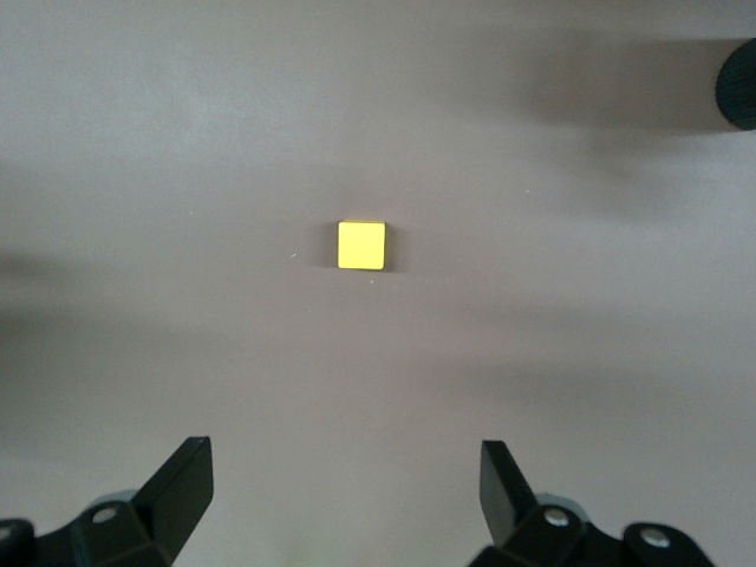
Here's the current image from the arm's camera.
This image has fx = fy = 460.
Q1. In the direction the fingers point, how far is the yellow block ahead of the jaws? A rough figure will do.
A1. 34 cm

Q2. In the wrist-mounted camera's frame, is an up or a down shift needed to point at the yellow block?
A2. Up

